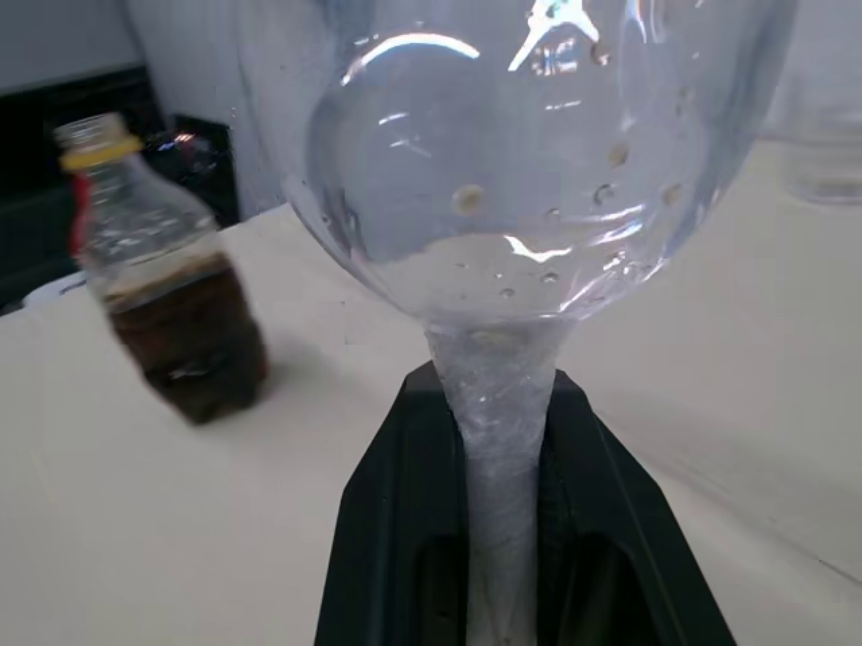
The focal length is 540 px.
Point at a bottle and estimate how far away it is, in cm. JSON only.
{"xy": [148, 249], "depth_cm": 27.0}
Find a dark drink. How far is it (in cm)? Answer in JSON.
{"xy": [190, 330], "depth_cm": 28.7}
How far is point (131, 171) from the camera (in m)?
0.268
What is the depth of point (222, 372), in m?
0.305
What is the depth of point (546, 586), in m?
0.065
